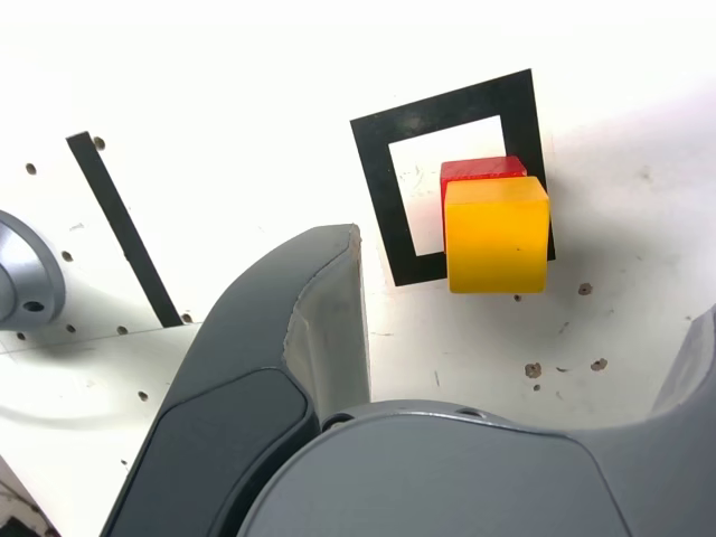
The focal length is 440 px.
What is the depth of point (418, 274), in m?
0.277
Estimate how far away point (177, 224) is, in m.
0.298
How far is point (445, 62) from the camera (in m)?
0.225
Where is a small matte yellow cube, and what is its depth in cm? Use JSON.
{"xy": [496, 217], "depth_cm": 17.2}
